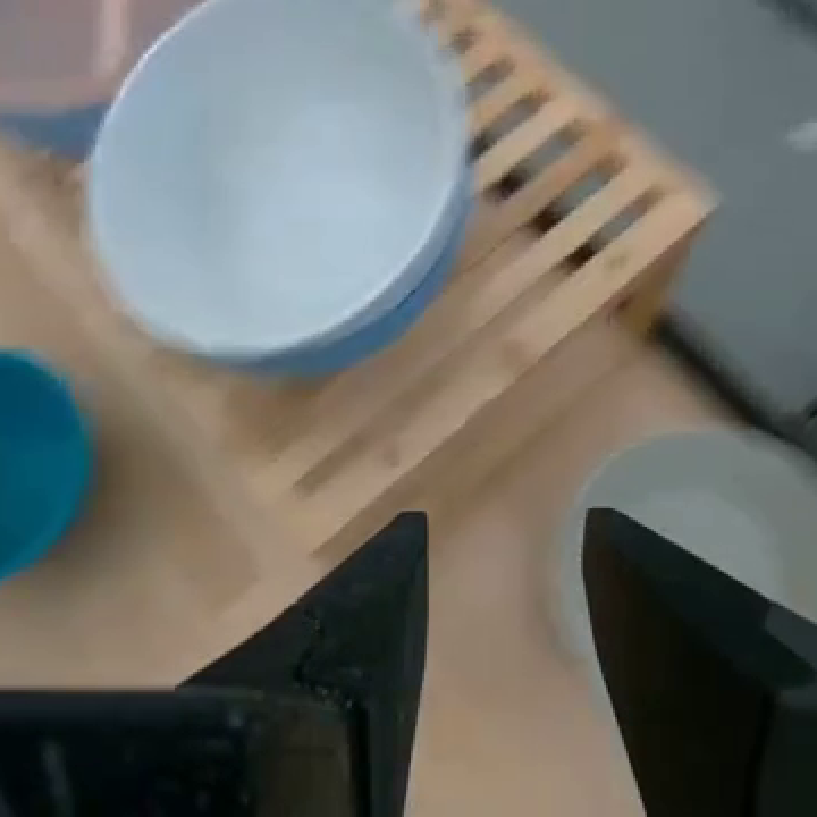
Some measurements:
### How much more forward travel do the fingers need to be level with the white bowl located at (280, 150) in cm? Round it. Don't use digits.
twenty-four centimetres

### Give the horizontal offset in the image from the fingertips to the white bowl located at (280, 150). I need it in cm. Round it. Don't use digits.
eight centimetres left

